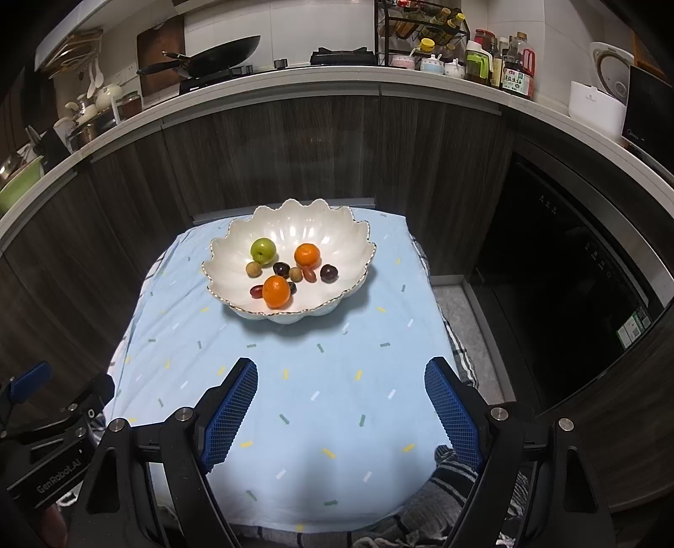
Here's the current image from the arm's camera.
- The light blue cloth seen at (342, 375) is the goal: which vertical direction on screen gets the green apple there?
- Down
- in the photo, does the white scalloped bowl seen at (342, 240) have to go down or up to get to the light blue cloth seen at (342, 375)?
- Down
- Is the green apple too wide to grasp if the fingers open to 9.9 cm? Write 1 for yes and 0 for no.
- 0
